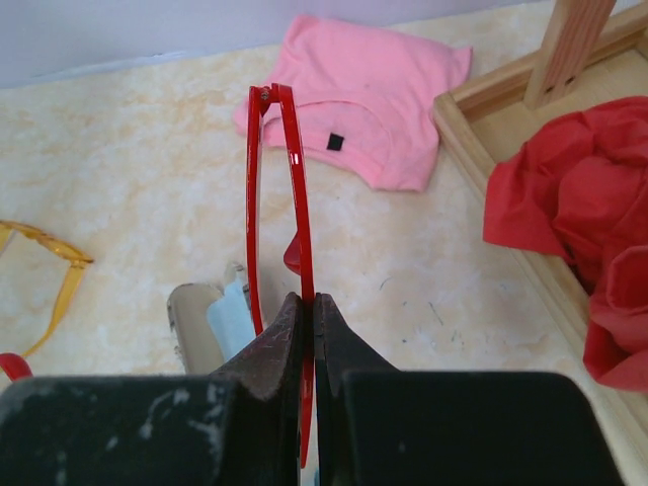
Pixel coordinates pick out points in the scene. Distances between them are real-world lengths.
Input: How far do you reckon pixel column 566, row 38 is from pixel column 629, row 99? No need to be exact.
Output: 0.08 m
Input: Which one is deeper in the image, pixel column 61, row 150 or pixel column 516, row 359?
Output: pixel column 61, row 150
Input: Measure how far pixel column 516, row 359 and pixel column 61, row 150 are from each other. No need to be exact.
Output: 0.63 m
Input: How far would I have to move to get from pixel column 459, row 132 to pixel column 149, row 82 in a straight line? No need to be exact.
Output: 0.45 m
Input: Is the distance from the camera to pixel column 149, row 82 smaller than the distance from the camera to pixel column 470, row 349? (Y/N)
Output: N
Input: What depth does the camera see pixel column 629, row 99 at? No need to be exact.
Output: 0.35 m
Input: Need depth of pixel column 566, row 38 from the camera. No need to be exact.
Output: 0.33 m
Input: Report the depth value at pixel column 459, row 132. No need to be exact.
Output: 0.37 m
